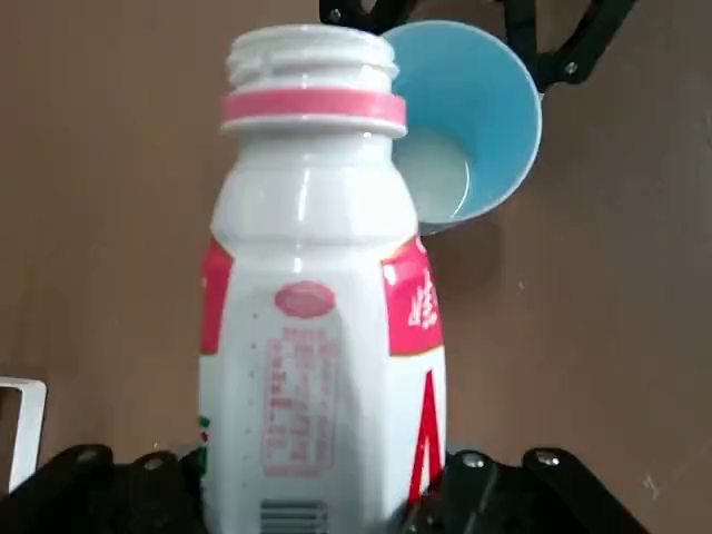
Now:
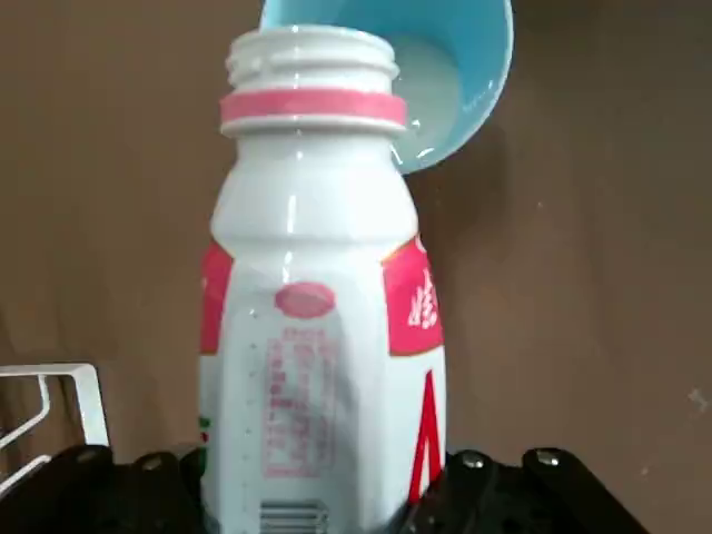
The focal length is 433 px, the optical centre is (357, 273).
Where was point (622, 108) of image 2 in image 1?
[599, 226]
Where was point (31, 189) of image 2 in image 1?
[41, 191]
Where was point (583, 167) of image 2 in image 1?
[564, 268]
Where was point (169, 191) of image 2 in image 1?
[184, 220]
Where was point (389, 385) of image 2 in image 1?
moved
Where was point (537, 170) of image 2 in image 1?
[526, 264]
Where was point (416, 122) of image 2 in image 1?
[430, 202]
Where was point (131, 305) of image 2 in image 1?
[110, 323]
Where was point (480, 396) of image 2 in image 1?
hidden
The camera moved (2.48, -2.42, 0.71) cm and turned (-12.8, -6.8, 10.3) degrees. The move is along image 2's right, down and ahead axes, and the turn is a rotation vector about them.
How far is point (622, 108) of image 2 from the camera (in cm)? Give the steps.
Match in image 1: (599, 226)
Lens distortion: small
Without the rotation = (599, 226) rotated by (12.8, 6.8, -10.3) degrees = (667, 61)
Disparity in y = 61 - 108 = -47 px
Pixels from centre = 61 - 273 = -212 px
Depth = (focal length × move down - pixels from centre × move ahead) / disparity = (433 × (-2.42) - (-212) × 0.71) / (-47) = (-1047.86 - (-150.52)) / (-47) = -897.34 / (-47) = 19.1 cm
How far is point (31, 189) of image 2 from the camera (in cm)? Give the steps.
Match in image 1: (41, 191)
Lens distortion: small
Without the rotation = (41, 191) rotated by (12.8, 6.8, -10.3) degrees = (82, 150)
Disparity in x = 82 - 31 = 51 px
Pixels from centre = 82 - 357 = -275 px
Depth = (focal length × move right - pixels from centre × move ahead) / disparity = (433 × 2.48 - (-275) × 0.71) / 51 = (1073.84 - (-195.25)) / 51 = 1269.09 / 51 = 24.9 cm
